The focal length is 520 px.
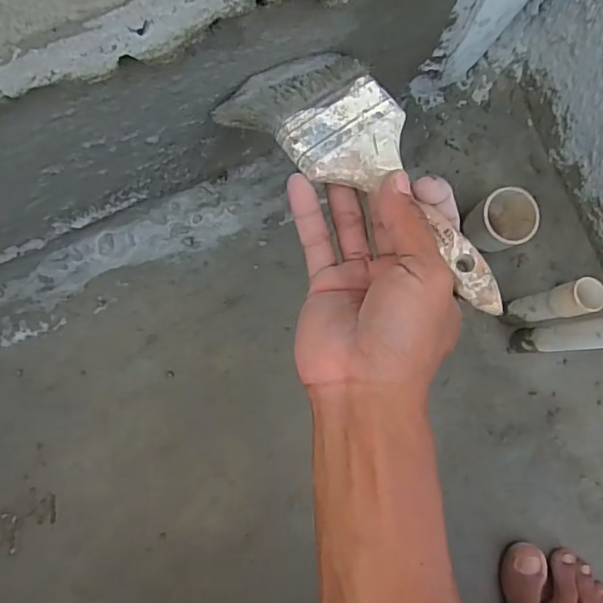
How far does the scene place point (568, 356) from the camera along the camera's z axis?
1.558 ft

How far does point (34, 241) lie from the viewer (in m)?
0.391

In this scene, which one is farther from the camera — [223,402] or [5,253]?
[223,402]

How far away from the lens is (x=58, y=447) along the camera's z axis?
42.6cm

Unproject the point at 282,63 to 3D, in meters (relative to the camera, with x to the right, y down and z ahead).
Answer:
(-0.011, -0.143, 0.314)

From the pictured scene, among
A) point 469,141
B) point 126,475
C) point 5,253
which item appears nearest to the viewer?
point 5,253

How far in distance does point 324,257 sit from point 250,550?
0.864ft

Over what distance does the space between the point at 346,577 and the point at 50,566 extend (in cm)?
27.6

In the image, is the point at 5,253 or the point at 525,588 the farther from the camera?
the point at 525,588

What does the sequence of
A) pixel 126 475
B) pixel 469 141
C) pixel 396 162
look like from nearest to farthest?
1. pixel 396 162
2. pixel 126 475
3. pixel 469 141

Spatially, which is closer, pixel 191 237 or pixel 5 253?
pixel 5 253

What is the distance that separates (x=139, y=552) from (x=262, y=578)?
0.337 feet

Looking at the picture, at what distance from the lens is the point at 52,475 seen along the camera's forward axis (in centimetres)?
42.3

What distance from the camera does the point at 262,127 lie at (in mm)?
312

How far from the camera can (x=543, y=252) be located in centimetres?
47.9

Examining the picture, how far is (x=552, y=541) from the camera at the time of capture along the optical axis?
0.461 meters

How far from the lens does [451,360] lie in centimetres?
46.7

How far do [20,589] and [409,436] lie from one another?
1.157 feet

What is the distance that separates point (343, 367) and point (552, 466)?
30.5cm

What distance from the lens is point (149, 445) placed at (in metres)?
0.435

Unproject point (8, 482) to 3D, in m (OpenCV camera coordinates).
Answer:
(-0.234, 0.145, 0.417)

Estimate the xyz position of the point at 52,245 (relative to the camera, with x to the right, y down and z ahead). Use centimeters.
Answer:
(-19.9, -4.5, 41.9)

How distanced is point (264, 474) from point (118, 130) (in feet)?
0.951
